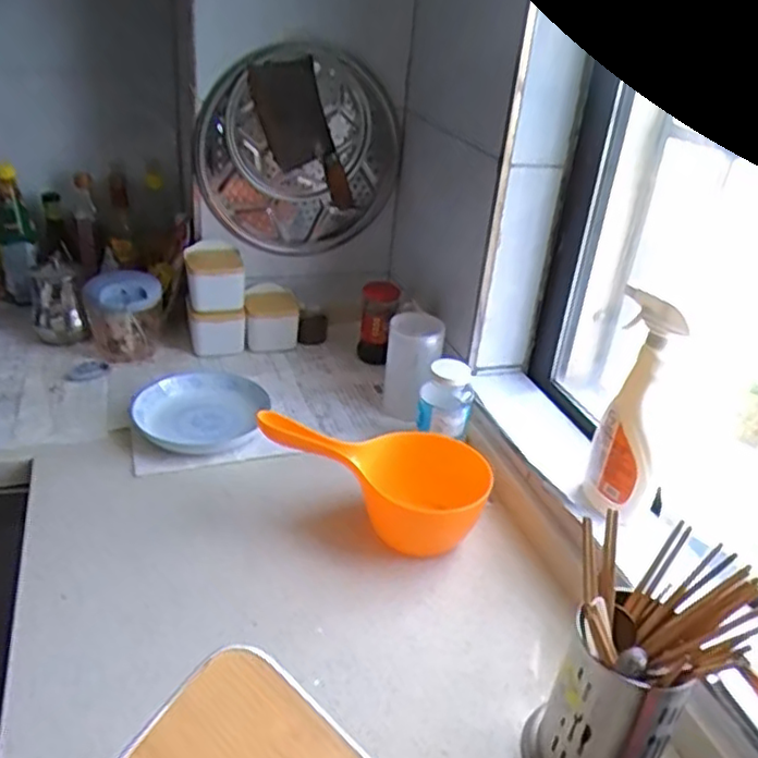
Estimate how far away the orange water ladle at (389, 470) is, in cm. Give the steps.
Edges: (261, 432), (490, 464)
Physical span ≈ 28.5 cm
Span in the image = √((490 − 261)² + (464 − 432)²) = 231 px
Focal length ≈ 720 px
Depth = focal length × physical span ÷ span in the image = 720 × 28.5 ÷ 231 = 88.8 cm
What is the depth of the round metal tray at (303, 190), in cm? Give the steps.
Edges: (296, 41), (296, 256)
Physical span ≈ 36.5 cm
Span in the image = 256 − 41 = 215 px
Depth = focal length × physical span ÷ span in the image = 720 × 36.5 ÷ 215 = 122.2 cm
